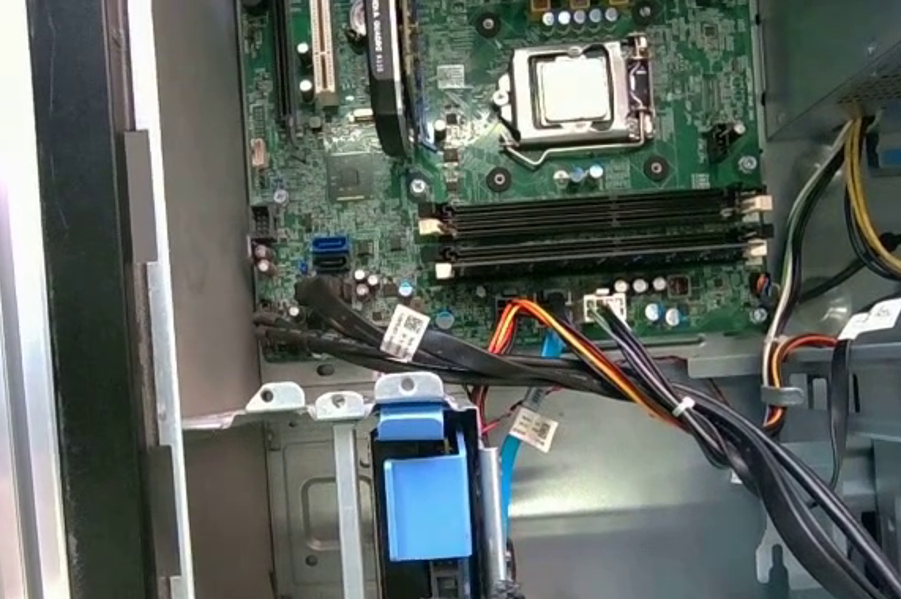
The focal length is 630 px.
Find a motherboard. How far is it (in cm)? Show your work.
Pixel: (463, 156)
Edge pixels: (250, 171), (759, 171)
Size in the image = 759 - 250 = 509 px
True size ≈ 24.4 cm
Depth = focal length × true size / size in the image = 630 × 24.4 / 509 = 30.2 cm
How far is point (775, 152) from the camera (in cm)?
30.5
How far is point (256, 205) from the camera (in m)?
0.293
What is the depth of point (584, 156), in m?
0.297
